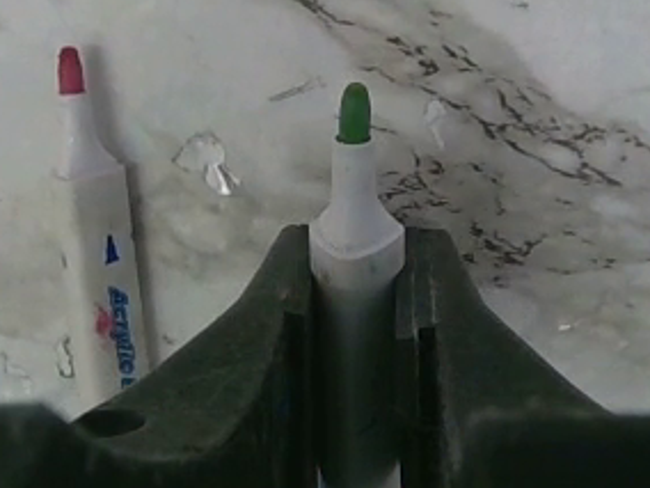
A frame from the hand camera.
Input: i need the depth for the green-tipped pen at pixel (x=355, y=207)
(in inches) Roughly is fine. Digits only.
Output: 5
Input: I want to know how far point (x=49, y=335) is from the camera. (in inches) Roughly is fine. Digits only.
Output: 7
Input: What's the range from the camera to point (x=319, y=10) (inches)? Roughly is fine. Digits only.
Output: 6
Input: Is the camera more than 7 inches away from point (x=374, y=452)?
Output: nope
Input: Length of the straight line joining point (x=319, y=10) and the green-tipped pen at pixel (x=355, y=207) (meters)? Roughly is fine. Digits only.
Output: 0.04
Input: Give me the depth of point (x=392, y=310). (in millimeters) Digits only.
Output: 128
